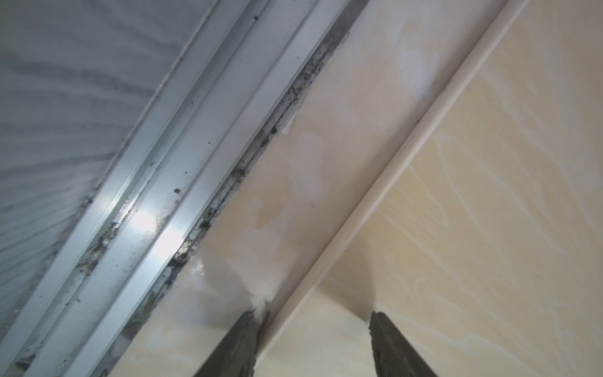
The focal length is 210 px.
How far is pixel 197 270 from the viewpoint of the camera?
0.266ft

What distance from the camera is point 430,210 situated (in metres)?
0.093

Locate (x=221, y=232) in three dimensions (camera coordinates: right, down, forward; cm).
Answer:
(-3.3, 1.2, 8.0)

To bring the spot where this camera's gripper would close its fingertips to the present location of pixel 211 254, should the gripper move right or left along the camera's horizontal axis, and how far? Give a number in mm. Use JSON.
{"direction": "left", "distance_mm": 38}

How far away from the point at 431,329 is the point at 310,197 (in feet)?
0.306

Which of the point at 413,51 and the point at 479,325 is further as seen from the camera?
the point at 479,325

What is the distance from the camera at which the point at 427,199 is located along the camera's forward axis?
0.092 metres

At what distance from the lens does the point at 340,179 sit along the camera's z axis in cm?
8.6

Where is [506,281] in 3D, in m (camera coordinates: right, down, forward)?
(0.108, 0.042, 0.115)

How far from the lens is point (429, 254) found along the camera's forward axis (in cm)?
9.8

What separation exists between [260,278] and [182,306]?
0.031m

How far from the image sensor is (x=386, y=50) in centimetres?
8.0

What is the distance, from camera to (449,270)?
10.3 cm

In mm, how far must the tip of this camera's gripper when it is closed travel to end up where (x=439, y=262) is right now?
66

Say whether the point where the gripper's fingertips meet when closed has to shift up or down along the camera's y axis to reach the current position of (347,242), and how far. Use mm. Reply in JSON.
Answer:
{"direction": "up", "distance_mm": 33}

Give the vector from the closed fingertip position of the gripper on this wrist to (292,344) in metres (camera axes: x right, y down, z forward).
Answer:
(-0.007, 0.011, 0.001)

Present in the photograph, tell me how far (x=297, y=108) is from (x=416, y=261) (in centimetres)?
8.2

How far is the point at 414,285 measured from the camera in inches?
3.94

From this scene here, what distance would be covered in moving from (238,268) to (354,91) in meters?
0.079

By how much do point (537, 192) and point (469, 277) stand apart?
5.3cm

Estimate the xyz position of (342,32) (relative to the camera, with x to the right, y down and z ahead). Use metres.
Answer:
(0.012, -0.057, 0.077)

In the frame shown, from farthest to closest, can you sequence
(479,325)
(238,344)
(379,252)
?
(479,325) > (379,252) > (238,344)

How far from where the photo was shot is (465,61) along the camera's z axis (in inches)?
3.41

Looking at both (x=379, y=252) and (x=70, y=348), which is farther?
(x=70, y=348)

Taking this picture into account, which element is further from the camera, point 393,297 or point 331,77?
point 393,297

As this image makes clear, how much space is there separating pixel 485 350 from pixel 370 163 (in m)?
0.133

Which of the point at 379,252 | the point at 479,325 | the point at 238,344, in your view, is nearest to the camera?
the point at 238,344
